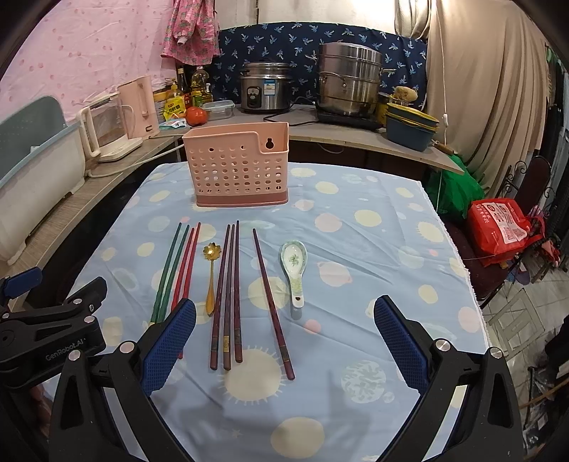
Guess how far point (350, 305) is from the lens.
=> 26.3 centimeters
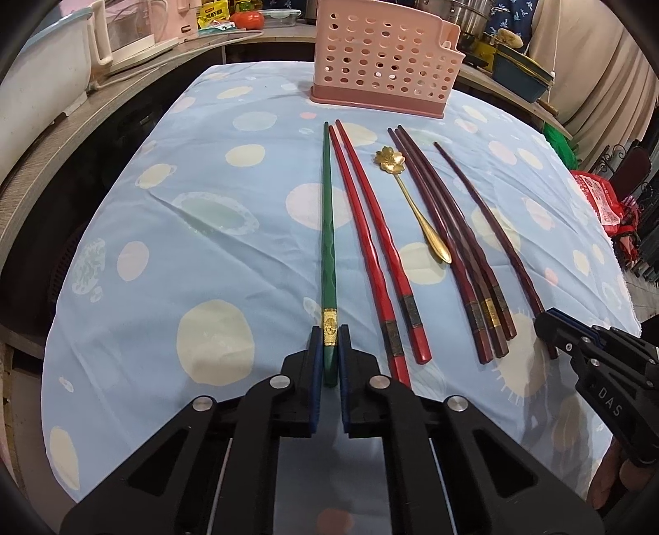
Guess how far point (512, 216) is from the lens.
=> 19.4 centimeters
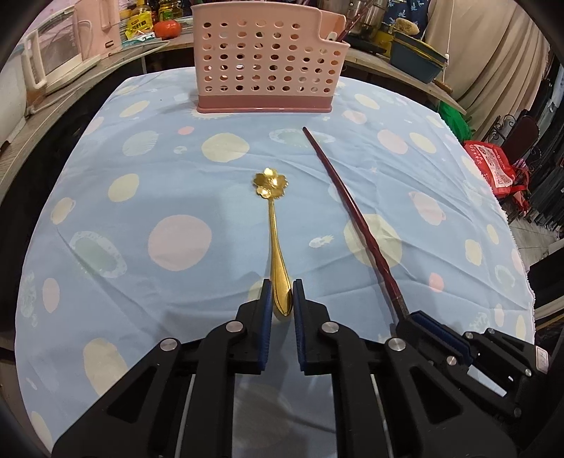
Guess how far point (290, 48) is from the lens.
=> 18.0 centimeters
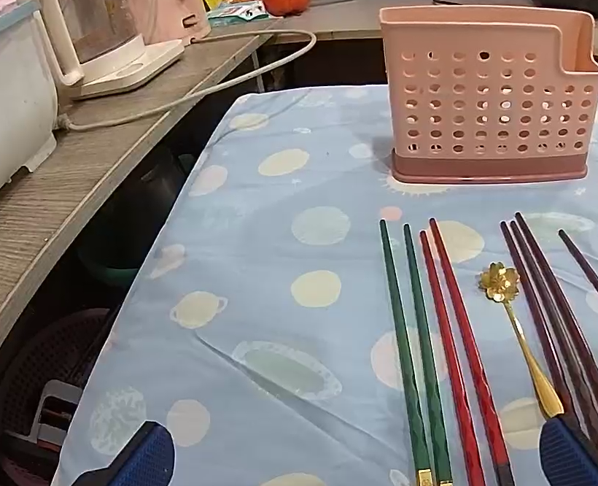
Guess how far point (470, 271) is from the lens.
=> 29.8 centimeters
